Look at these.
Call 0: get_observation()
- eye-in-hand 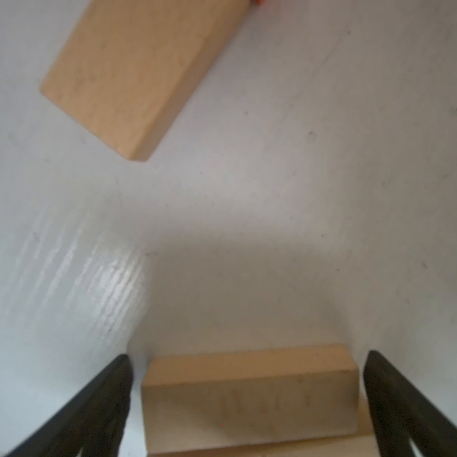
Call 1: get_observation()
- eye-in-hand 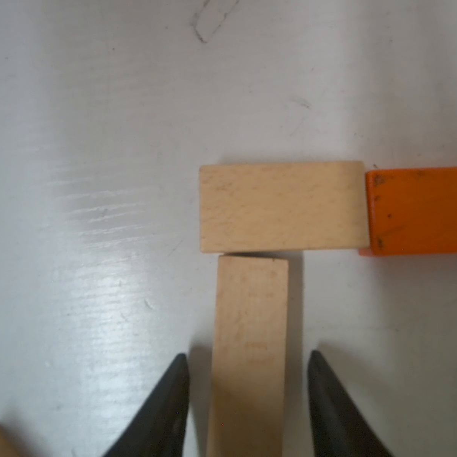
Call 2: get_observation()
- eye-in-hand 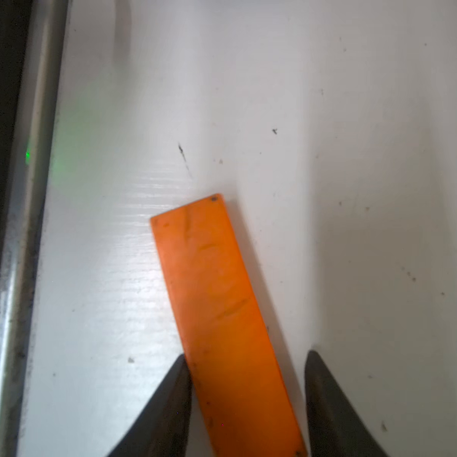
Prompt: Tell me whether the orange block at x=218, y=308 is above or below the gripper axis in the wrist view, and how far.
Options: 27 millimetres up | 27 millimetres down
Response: 27 millimetres up

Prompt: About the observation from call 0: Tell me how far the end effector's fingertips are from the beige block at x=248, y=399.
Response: 11 millimetres.

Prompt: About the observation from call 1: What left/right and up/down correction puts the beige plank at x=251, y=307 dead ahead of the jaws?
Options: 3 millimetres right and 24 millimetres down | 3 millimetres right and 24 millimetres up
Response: 3 millimetres right and 24 millimetres up

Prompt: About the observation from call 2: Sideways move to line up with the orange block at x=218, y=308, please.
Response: 8 millimetres left.

